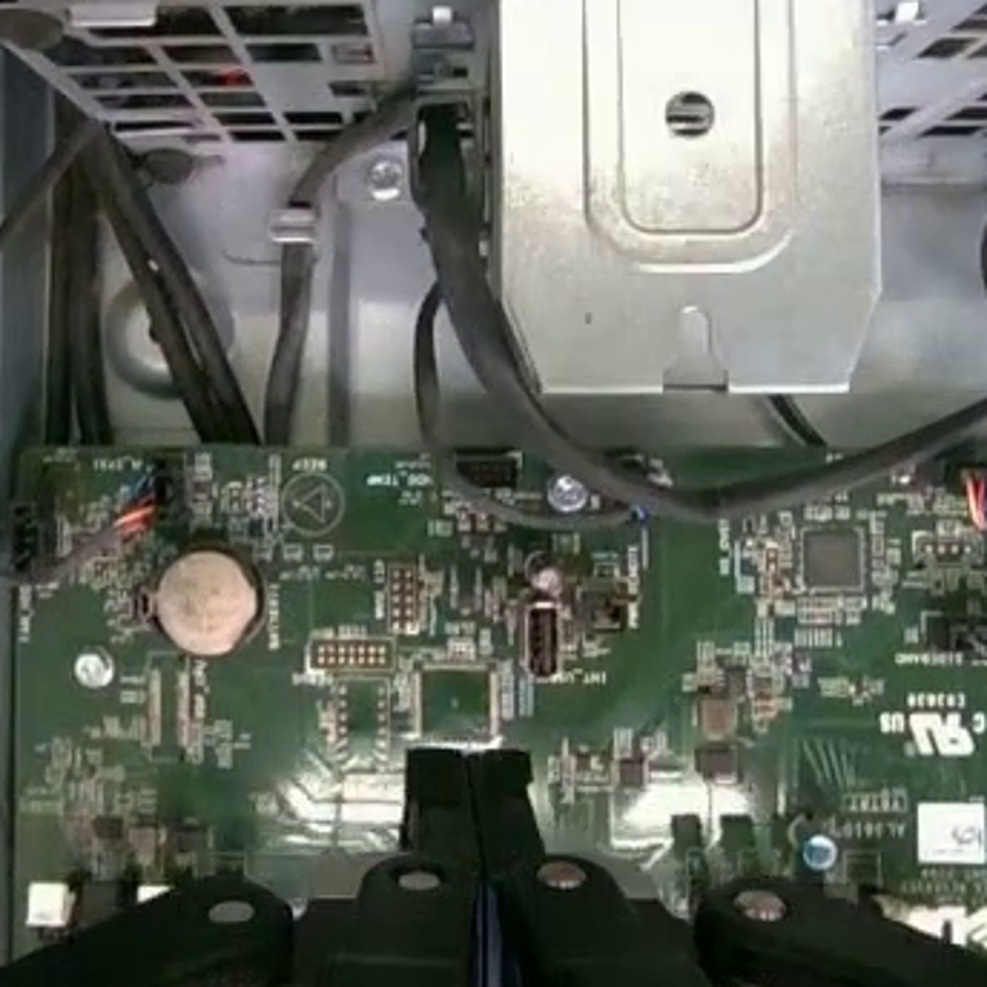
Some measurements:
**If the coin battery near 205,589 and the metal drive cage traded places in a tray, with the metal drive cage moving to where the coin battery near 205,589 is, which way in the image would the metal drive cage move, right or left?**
left

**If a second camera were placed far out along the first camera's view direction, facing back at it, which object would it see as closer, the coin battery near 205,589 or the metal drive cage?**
the coin battery

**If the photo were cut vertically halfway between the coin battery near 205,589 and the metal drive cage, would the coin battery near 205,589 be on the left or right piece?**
left

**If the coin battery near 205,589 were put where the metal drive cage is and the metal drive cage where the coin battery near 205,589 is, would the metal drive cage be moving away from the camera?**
yes

